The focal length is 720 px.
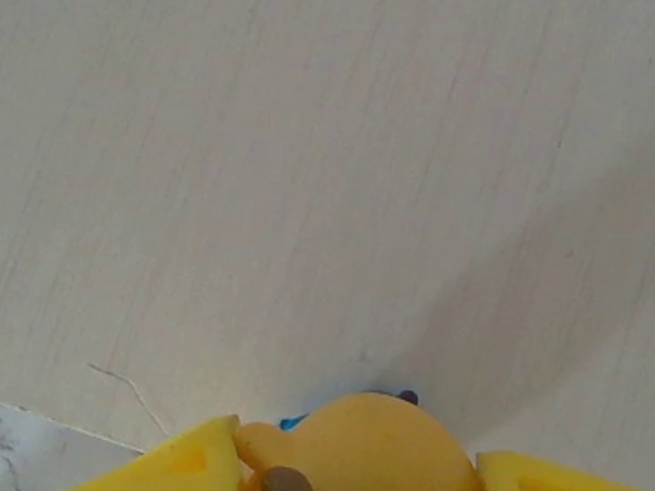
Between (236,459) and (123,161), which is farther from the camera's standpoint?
(123,161)

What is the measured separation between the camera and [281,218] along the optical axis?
0.401 ft

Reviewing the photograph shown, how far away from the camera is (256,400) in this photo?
0.400ft

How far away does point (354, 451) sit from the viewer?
0.084 metres

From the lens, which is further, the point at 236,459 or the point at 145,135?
the point at 145,135

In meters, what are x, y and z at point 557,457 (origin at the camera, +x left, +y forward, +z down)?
(-0.039, 0.122, 0.036)

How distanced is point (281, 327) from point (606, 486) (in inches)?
2.38

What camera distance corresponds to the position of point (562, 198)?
0.401 feet

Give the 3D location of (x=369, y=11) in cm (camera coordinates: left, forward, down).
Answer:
(-0.7, 12.3, -4.1)

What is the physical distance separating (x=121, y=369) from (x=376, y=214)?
0.050m

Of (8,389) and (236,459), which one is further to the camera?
(8,389)

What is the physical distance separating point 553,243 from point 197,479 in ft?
0.237

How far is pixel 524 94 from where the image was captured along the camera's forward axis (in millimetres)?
123

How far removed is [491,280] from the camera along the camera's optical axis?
0.122 meters

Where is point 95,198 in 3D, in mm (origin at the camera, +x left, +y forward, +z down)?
(39, 123, -8)

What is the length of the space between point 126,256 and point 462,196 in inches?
2.26

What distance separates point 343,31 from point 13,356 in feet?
0.254

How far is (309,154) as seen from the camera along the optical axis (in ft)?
0.402

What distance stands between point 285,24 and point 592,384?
81 mm

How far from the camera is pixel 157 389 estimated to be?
0.400ft

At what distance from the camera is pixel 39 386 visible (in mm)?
122
